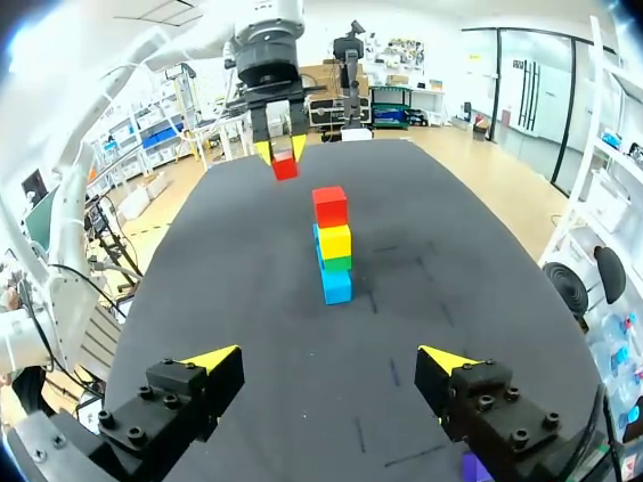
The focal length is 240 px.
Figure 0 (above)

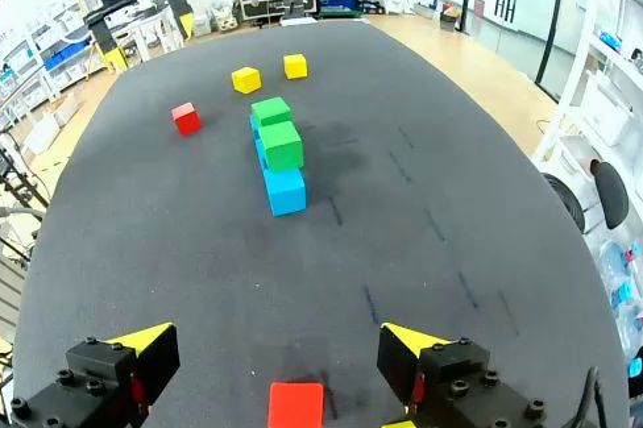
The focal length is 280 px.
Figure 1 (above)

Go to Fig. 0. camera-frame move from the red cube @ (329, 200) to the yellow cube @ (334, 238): 5 millimetres to the right, 35 millimetres down and 13 millimetres forward
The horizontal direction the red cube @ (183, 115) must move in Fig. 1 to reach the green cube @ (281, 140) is right.
